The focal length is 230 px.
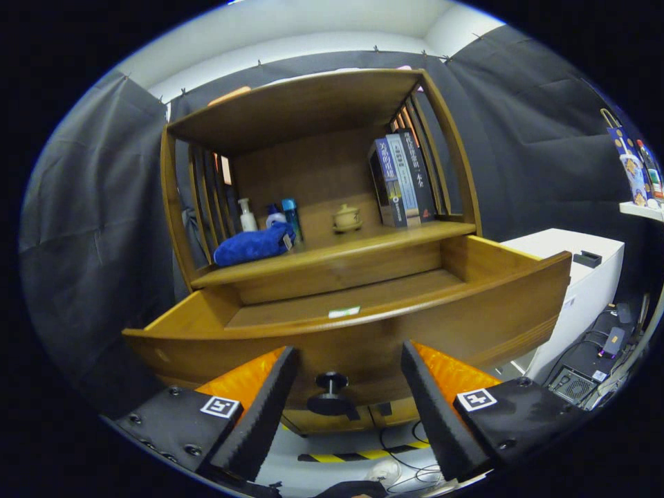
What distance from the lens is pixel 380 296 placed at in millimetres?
443

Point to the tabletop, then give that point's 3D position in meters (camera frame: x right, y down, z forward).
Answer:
(374, 242), at (0.077, -0.014, 0.408)

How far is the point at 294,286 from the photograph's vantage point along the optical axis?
535 mm

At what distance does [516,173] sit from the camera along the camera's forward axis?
917 mm

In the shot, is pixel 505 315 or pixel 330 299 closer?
pixel 505 315

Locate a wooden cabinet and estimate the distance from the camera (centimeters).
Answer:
(312, 180), 71.8 centimeters

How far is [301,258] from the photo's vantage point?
41.2 centimetres

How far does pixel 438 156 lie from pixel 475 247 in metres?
0.254

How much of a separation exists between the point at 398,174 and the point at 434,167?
0.299ft

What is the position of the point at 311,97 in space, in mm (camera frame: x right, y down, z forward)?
(-57, -417, 421)

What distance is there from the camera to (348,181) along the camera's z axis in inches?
28.13

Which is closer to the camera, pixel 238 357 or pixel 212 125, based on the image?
pixel 238 357

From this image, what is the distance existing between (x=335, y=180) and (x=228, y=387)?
71.8 cm

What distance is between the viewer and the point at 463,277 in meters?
0.410

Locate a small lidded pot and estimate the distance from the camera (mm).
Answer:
(346, 218), 638 mm

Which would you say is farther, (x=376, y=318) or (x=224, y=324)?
(x=224, y=324)

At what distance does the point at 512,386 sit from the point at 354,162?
2.496 ft

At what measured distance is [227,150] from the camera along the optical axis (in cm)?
62.5

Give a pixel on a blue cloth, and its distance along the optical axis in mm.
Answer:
[254, 246], 491 mm

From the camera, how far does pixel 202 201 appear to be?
51.4cm

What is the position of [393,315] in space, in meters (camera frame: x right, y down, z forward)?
(0.042, 0.053, 0.148)
